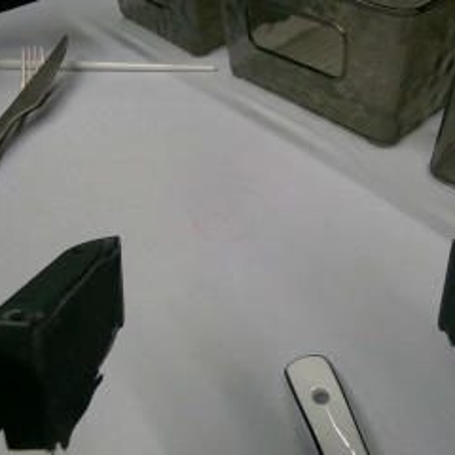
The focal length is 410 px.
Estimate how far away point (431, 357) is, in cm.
15.5
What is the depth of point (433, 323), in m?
0.16
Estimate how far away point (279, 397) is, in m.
0.15
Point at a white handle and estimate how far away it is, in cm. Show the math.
Position in the image: (311, 378)
Endpoints: (306, 418), (346, 400)
Size in the image = √((346 − 306)² + (418 − 400)²) = 44 px
Physical size ≈ 1.5 cm
Depth = focal length × physical size / size in the image = 410 × 1.5 / 44 = 14.0 cm
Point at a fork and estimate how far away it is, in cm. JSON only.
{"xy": [33, 55], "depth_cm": 39.2}
